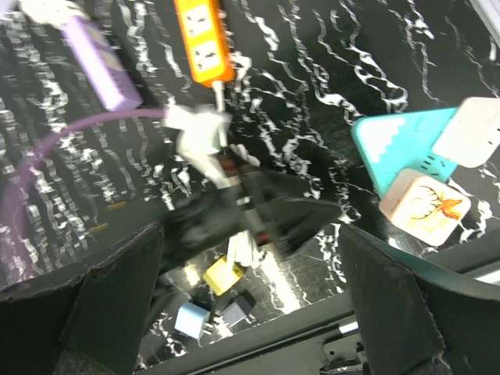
Prompt: The camera defines the axes x right, y down, z forward. What's the position of the white plug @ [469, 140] relative to it in millimeters?
Response: (204, -48, 285)

Prompt: Position of the white adapter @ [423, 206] w.r.t. the fingertips, camera axes x right, y down, z forward, in millimeters.
Response: (164, -4, 140)

